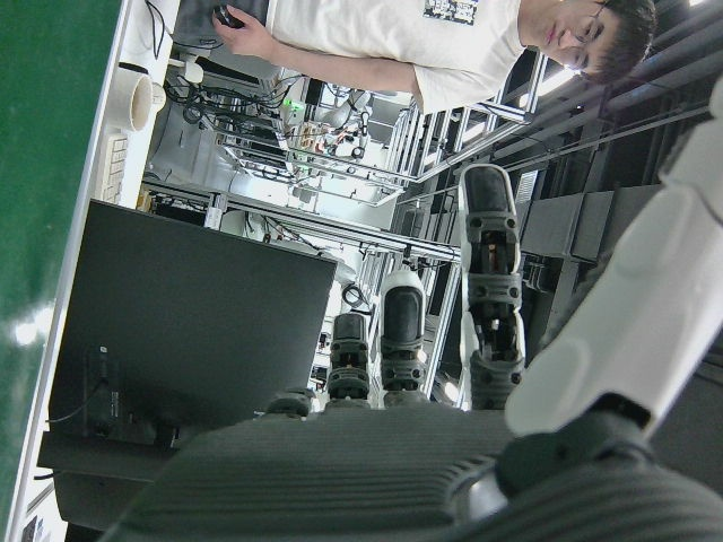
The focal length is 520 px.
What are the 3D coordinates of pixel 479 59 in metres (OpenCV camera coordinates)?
(0.294, -0.544, 1.320)

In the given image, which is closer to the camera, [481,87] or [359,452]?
[359,452]

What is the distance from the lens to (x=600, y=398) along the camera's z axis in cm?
7.2

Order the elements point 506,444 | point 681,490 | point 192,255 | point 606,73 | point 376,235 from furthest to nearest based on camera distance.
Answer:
point 376,235, point 606,73, point 192,255, point 506,444, point 681,490

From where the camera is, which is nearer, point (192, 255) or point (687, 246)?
point (687, 246)

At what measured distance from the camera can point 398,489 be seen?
0.076 meters

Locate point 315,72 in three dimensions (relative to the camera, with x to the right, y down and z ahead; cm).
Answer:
(-11.9, -50.7, 131.3)

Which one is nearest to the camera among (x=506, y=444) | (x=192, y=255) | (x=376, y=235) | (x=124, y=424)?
(x=506, y=444)

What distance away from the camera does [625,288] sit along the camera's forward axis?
0.249 feet

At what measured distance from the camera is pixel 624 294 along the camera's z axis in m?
0.076

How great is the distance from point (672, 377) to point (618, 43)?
54.38 inches

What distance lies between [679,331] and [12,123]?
0.187 m

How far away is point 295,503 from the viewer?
0.074 m

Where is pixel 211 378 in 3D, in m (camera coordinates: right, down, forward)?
(-0.181, 0.125, 0.627)

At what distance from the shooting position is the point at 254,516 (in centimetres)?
7.2

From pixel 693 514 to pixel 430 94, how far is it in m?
1.407

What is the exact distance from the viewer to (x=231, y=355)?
0.612 m

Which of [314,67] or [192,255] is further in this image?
[314,67]

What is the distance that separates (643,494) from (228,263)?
0.538 m

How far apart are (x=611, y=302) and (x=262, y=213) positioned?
6.981 ft

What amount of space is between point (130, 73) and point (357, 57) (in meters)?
0.683

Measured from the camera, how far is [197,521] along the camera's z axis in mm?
72

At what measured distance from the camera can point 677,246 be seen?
0.241 feet
